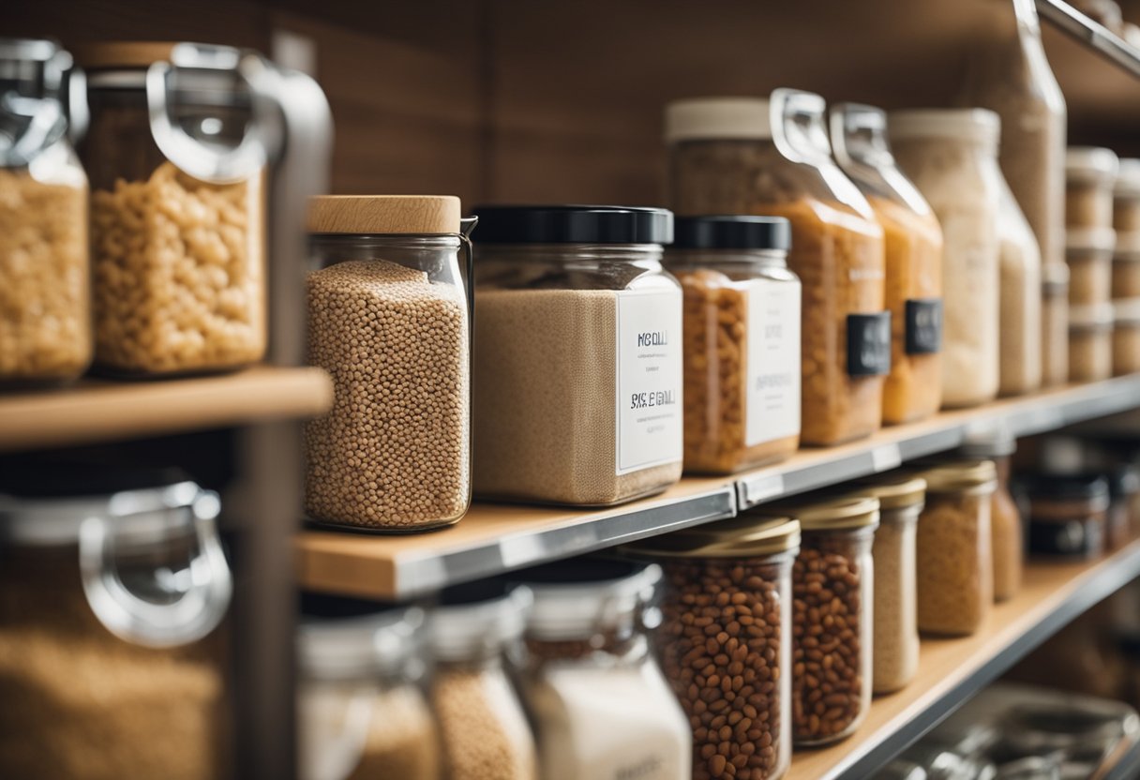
The real-world distance between the gold metal lid seen at [725, 539] and the black plastic lid seen at [573, 224] is approximately 22.4 cm.
In terms of distance to the camera, between the spot at pixel [260, 496] and the wooden lid on jar seen at [384, 215] the larger belongs to the wooden lid on jar seen at [384, 215].
As far as I can tell, the gold metal lid seen at [725, 539] is 114.8 cm from the camera.
In the real scene, the wooden lid on jar seen at [384, 215] and the spot at pixel [260, 496] are separated by 19.2 cm, point to point.
The depth of the spot at pixel [864, 153] minus the depth of the spot at pixel [784, 292] comes out to 21.3 cm.
The distance between the camera and the black plastic lid seen at [573, 224] comes out to 104.6 cm.
